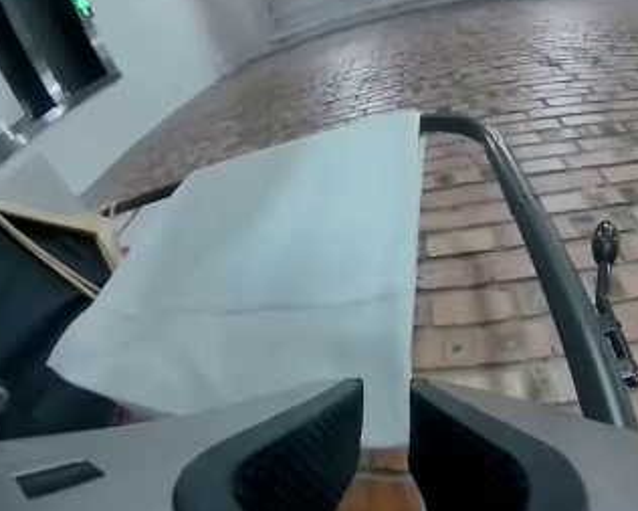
black rail (x, y) - (519, 217)
the point at (427, 186) distance from lens - 59 centimeters
measured depth of the point at (534, 39) - 100 centimeters
